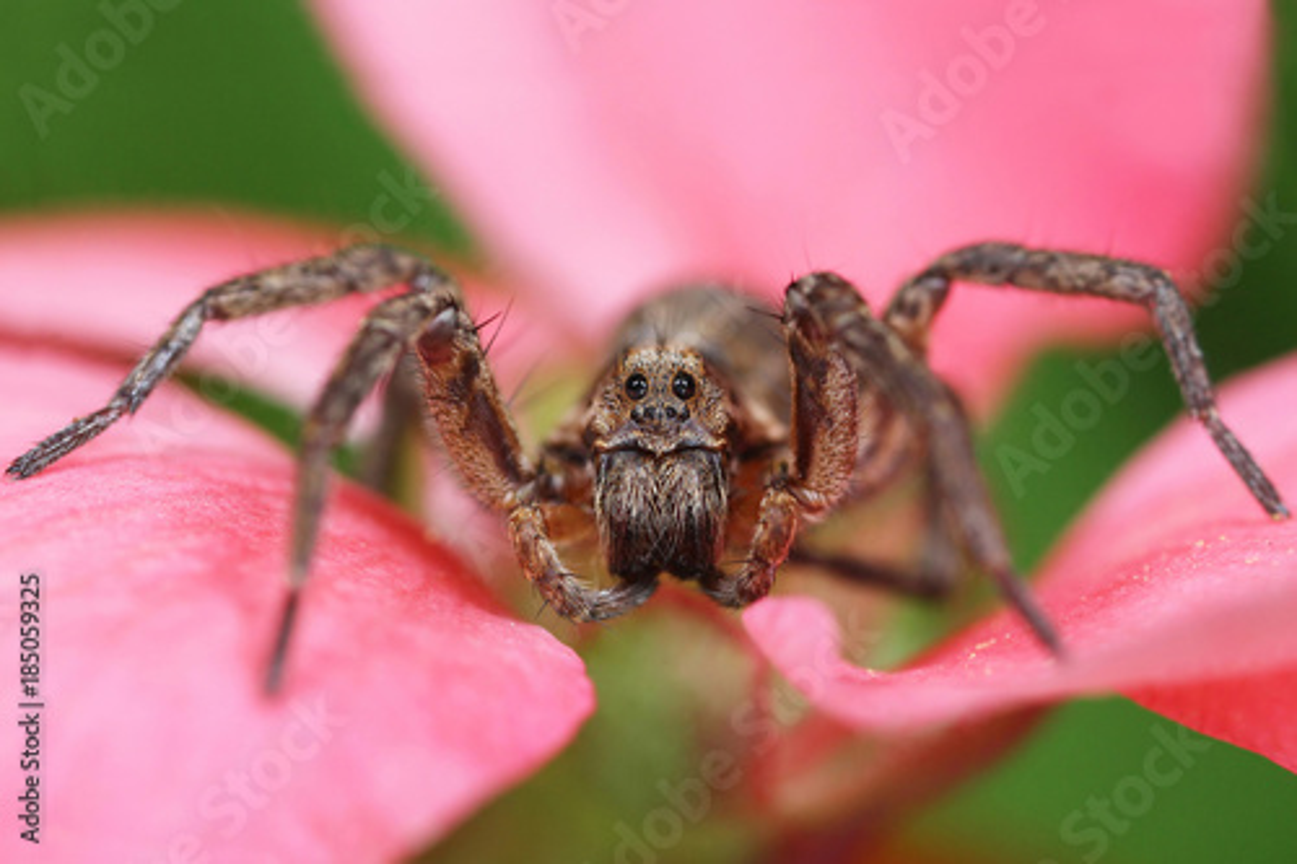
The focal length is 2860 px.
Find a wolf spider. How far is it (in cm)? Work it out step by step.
Position in the image: (693, 421)
Opposite edges: (29, 452), (1254, 463)
Span in the image = √((1254 - 29)² + (463 - 452)²) = 1225 px
Real span ≈ 2.6 cm
Depth = focal length × real span / span in the image = 2860 × 2.6 / 1225 = 6.1 cm
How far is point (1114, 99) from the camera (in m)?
0.076
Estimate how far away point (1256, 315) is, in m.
0.078
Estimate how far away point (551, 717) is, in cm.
5.1
